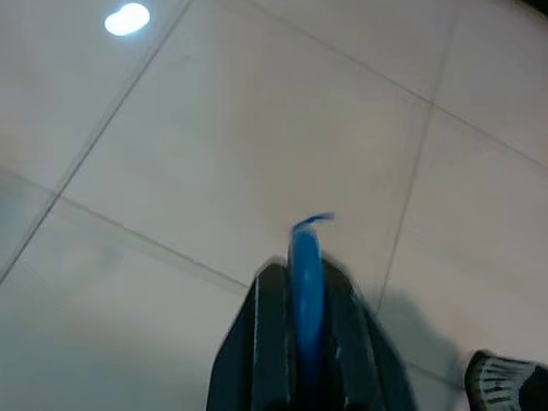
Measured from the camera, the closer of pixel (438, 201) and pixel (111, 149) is pixel (111, 149).
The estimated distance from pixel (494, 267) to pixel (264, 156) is 48cm.
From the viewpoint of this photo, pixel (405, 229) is 82cm away.
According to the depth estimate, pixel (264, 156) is 81cm from the camera.
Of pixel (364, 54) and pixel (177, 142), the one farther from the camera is pixel (364, 54).
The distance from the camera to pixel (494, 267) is 83cm.
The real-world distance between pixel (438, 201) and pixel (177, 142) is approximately 51cm.
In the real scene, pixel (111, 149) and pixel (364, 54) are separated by 56cm, point to point.
